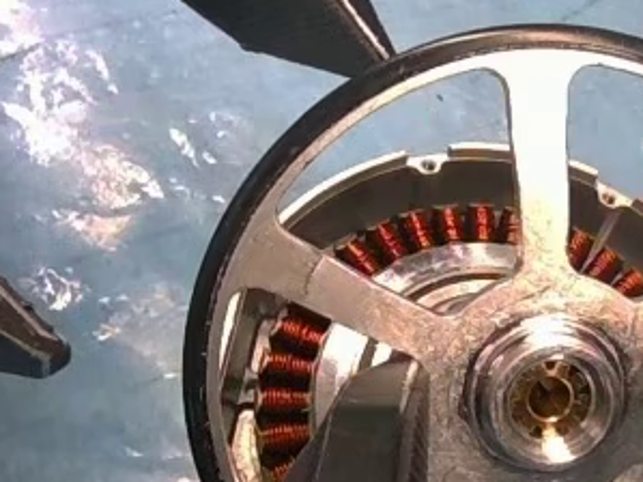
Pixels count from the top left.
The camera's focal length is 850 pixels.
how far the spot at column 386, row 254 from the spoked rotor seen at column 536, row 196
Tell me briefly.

Roughly 3.4 cm in a straight line.

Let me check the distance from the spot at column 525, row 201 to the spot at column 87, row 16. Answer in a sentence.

It's about 16.9 cm.

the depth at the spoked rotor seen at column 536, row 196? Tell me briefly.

Somewhere near 9.3 cm.

